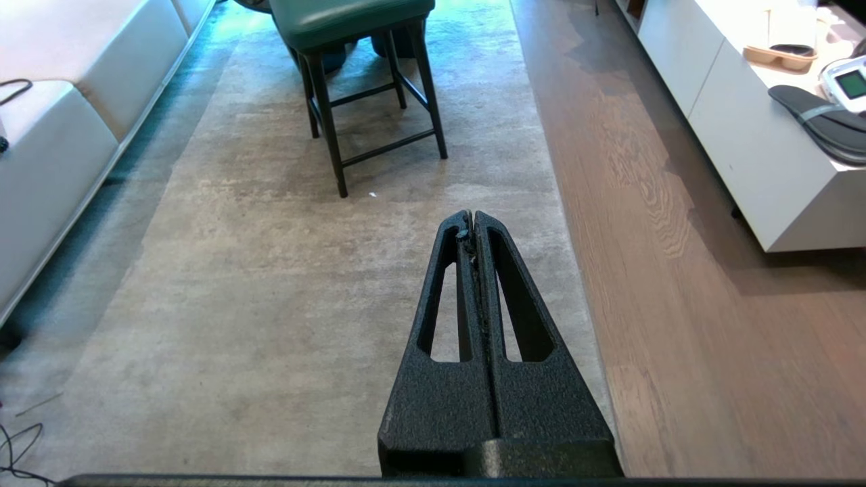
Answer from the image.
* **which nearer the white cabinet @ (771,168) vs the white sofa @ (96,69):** white cabinet
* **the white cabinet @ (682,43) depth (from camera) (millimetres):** 1517
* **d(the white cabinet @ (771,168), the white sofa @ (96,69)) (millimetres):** 2131
